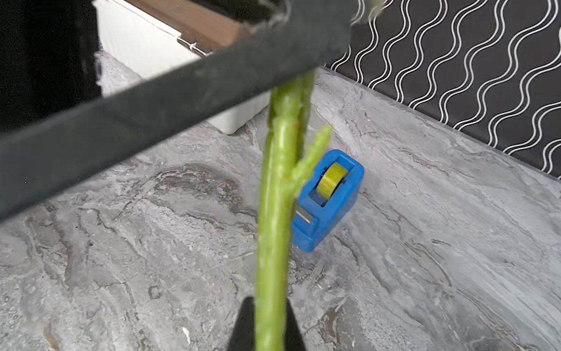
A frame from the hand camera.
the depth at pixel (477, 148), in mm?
The depth is 540 mm.
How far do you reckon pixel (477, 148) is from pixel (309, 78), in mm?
The distance is about 565 mm.
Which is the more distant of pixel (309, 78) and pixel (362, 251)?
Pixel (362, 251) is further away.
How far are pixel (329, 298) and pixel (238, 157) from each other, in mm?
approx 207 mm
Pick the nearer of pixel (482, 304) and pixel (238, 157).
Pixel (482, 304) is closest.
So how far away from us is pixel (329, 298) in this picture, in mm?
Around 359 mm.
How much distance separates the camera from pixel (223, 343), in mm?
The camera is 320 mm from pixel (223, 343).
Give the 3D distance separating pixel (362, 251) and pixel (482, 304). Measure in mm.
They're about 133 mm apart.
